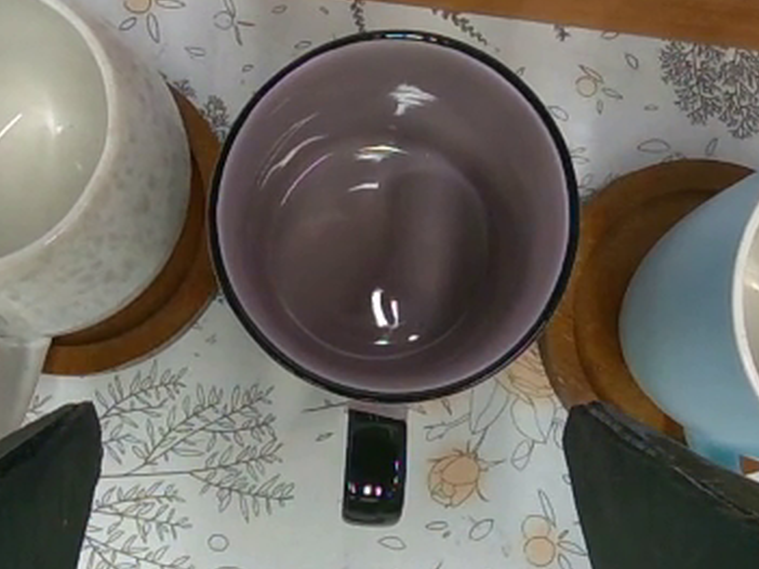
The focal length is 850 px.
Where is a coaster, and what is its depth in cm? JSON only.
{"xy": [638, 206], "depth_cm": 28.8}
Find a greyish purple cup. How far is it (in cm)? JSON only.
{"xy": [394, 206], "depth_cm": 28.3}
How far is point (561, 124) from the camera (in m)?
0.300
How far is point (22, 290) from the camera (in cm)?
20.5
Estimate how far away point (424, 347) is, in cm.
27.8
